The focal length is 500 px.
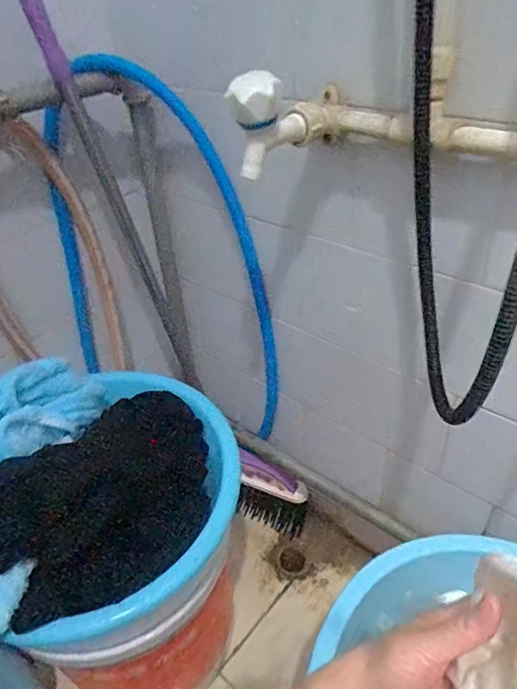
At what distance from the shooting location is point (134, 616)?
0.48 meters

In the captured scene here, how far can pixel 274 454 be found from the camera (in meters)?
0.88

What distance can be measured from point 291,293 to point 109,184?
0.29 m

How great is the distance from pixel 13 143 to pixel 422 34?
1.585 feet

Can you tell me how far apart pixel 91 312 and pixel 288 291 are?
0.31 metres

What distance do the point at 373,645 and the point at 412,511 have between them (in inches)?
16.64

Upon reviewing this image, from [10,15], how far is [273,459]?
29.58 inches

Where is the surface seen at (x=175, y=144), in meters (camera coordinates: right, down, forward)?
(-0.117, -0.283, 0.702)

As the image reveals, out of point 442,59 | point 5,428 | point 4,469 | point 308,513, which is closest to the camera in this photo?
point 442,59

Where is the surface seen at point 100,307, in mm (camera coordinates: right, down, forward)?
(-242, -58, 763)

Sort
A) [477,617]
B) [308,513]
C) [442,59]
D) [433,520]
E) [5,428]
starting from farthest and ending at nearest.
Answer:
[308,513] > [433,520] > [5,428] > [442,59] > [477,617]

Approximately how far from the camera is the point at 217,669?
79.3cm

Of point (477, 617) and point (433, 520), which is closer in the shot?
point (477, 617)

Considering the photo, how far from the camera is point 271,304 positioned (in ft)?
2.36

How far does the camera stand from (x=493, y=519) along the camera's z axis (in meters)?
0.65

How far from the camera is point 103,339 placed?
2.601 feet

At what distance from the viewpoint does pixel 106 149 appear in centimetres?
65.0

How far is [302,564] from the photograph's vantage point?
2.939 ft

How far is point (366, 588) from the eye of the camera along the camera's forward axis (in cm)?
49.5

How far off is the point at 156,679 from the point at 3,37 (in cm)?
96.0

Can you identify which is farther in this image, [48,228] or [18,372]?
[48,228]

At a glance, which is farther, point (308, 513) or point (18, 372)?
point (308, 513)

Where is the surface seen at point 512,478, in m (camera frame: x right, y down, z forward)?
(0.298, 0.157, 0.592)
